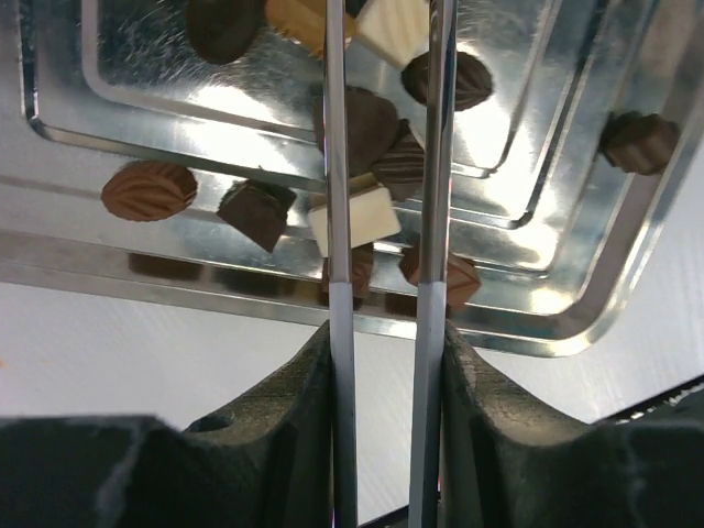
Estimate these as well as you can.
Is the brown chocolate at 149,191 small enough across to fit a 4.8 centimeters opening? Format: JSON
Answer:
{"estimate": true}
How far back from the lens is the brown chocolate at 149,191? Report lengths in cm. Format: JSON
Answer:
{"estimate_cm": 18.9}
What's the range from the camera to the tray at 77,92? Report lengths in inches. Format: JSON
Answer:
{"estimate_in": 7.3}
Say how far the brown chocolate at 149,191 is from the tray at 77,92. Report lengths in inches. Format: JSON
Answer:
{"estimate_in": 1.9}
